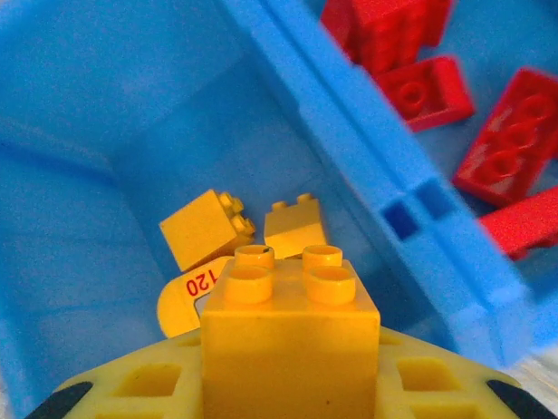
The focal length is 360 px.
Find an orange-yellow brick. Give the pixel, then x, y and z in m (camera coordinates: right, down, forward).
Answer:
(290,346), at (0.002, 0.023, 0.060)

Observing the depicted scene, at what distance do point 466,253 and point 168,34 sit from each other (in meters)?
0.183

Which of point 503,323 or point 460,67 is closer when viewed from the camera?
point 503,323

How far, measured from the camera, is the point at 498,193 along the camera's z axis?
6.72 inches

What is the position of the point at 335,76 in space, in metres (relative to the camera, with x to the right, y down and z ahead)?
(0.017, -0.040, 0.108)

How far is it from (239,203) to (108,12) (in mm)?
117

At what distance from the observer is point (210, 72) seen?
0.765 feet

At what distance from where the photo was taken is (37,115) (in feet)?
0.632

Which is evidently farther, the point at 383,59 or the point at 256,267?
the point at 383,59

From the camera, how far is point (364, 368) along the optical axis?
0.060 metres

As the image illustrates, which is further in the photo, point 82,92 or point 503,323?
point 82,92

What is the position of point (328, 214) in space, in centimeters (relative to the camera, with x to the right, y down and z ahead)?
(2.9, 0.3, 21.2)

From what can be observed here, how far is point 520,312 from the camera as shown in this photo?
0.092 metres

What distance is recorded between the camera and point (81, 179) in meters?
0.218

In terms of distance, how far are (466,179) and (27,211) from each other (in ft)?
0.700

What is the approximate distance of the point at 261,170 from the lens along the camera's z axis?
0.227 m

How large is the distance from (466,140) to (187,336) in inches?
7.23

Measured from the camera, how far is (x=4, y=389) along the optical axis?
0.404 ft
